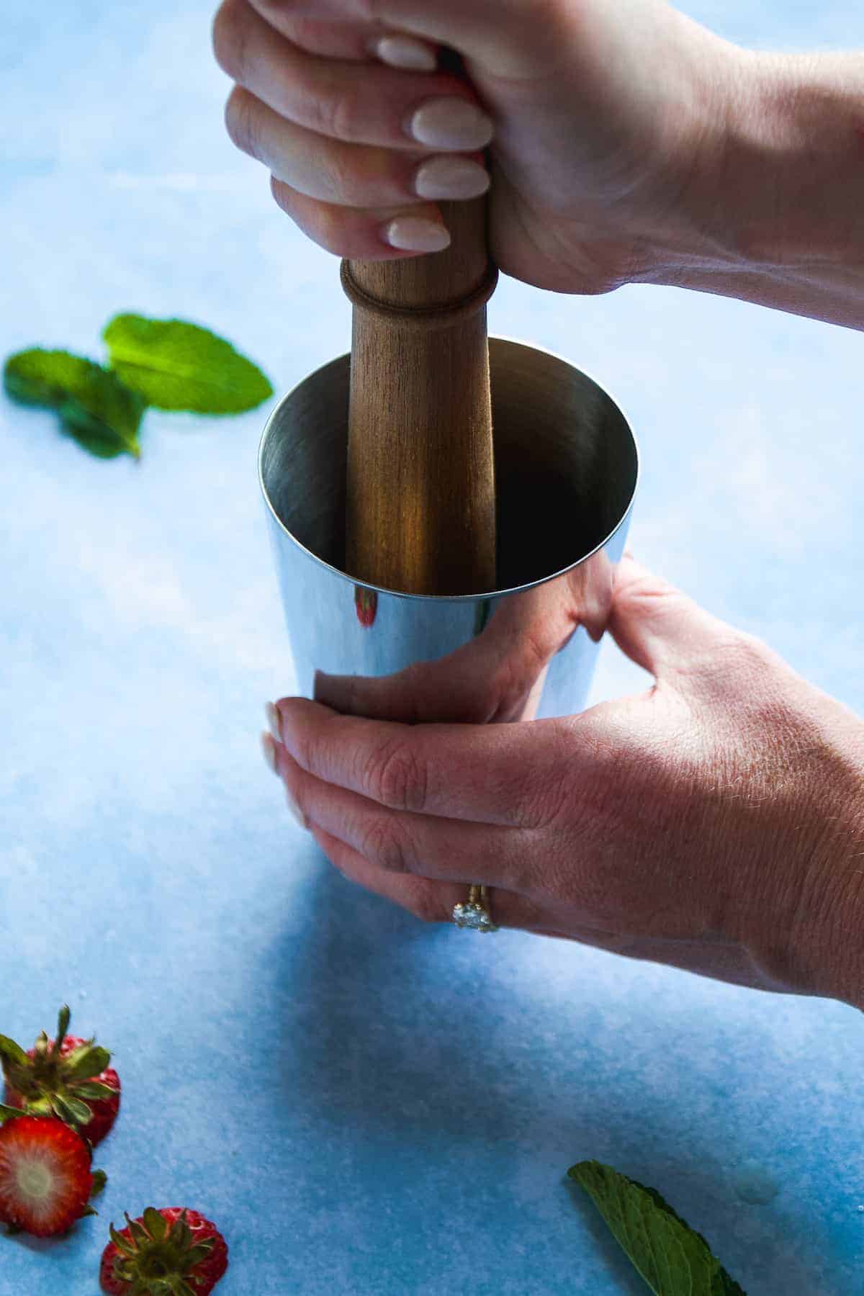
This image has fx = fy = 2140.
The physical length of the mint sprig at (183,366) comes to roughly 6 cm.
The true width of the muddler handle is 3 cm.
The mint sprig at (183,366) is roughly 3 cm across.
